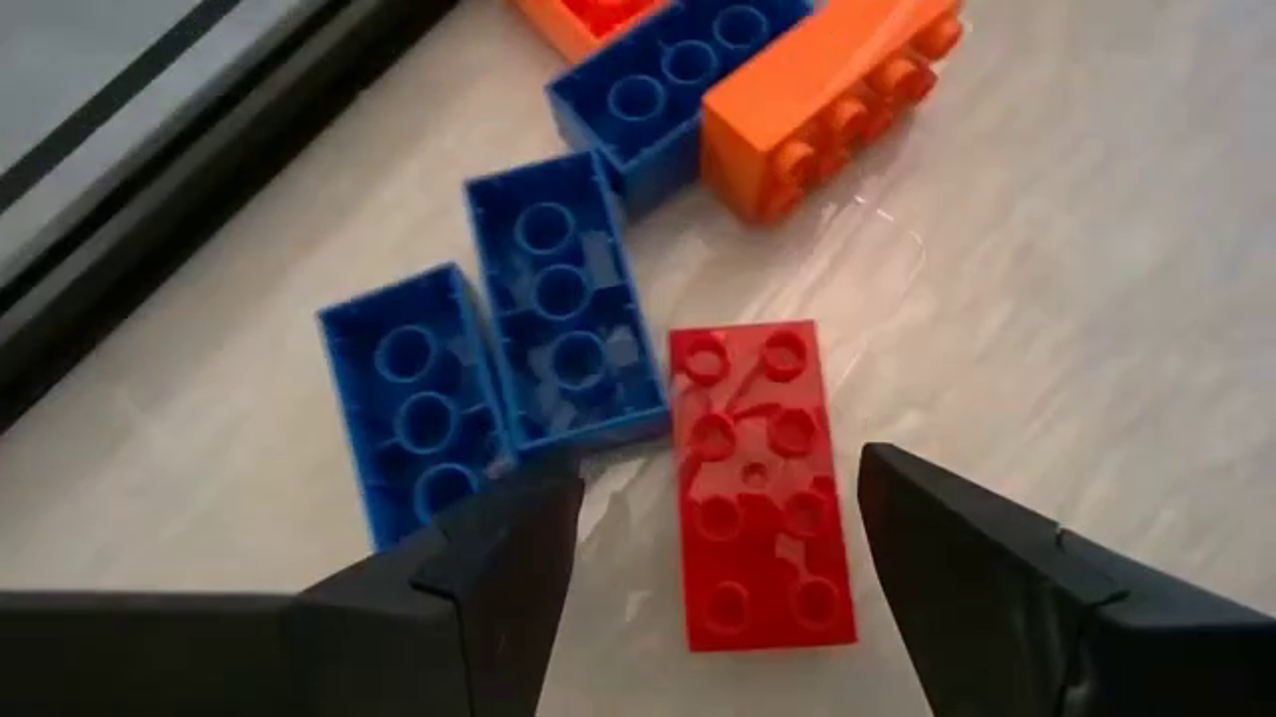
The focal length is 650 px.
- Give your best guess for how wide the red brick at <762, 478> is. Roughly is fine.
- 0.03m.
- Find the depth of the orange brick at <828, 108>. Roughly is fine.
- 0.14m.
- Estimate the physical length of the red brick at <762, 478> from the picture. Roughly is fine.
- 0.06m.
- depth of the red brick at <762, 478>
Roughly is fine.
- 0.13m.
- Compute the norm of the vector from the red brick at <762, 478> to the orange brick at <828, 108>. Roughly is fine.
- 0.08m.
